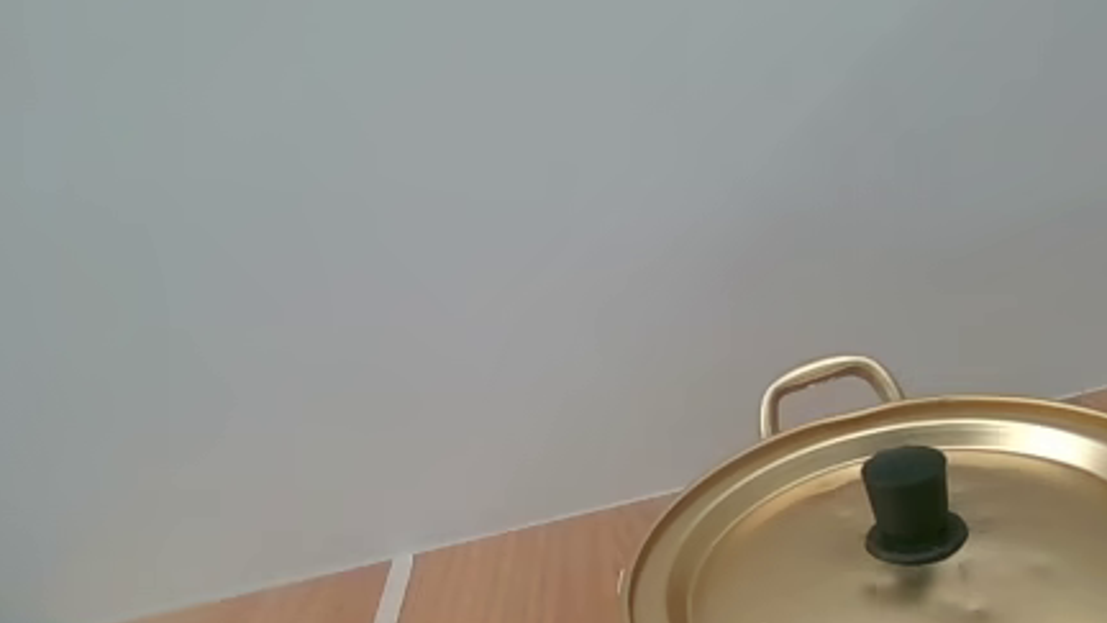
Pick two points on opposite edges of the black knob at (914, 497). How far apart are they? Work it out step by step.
Actual span ~ 3.1 cm
Edges: (910, 446), (919, 561)
Apparent span = sqrt((919 - 910)**2 + (561 - 446)**2) = 115 px
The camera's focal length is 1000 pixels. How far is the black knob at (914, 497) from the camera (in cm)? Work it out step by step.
Depth = focal length * actual span / apparent span = 1000 * 3.1 / 115 = 27.0 cm
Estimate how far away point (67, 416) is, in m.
0.459
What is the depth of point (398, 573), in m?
0.491
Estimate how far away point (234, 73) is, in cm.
39.2
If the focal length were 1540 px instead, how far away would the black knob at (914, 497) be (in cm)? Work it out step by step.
Depth = focal length * actual span / apparent span = 1540 * 3.1 / 115 = 41.5 cm
